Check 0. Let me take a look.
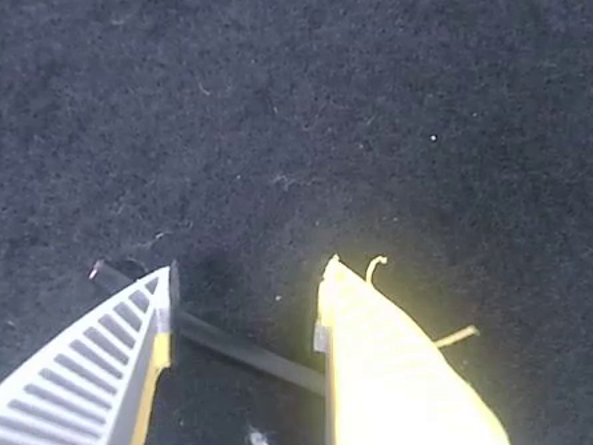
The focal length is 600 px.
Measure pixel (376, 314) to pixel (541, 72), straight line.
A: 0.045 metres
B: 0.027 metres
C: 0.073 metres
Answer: C: 0.073 metres
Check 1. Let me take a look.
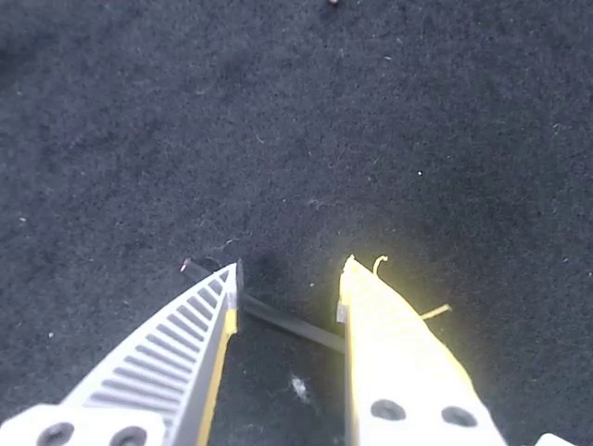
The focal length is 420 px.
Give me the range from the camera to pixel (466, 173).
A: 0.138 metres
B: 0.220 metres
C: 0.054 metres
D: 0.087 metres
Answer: A: 0.138 metres
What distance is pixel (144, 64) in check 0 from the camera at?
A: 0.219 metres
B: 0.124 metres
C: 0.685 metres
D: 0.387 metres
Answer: B: 0.124 metres
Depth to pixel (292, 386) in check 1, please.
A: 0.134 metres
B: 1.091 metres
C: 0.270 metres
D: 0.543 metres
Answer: A: 0.134 metres
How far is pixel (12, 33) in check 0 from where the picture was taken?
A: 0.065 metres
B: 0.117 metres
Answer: B: 0.117 metres
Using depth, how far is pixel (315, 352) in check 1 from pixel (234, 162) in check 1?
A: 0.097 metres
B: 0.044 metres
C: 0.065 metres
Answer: C: 0.065 metres
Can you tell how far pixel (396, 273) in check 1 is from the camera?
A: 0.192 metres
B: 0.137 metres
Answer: B: 0.137 metres
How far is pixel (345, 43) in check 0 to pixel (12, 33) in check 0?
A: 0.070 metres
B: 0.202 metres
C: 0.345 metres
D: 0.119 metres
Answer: A: 0.070 metres
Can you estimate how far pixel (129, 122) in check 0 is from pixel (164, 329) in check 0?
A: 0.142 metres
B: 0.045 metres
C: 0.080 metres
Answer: B: 0.045 metres
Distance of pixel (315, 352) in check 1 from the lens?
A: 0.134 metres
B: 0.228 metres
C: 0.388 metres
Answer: A: 0.134 metres
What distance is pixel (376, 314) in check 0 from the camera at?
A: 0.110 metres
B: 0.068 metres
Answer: A: 0.110 metres
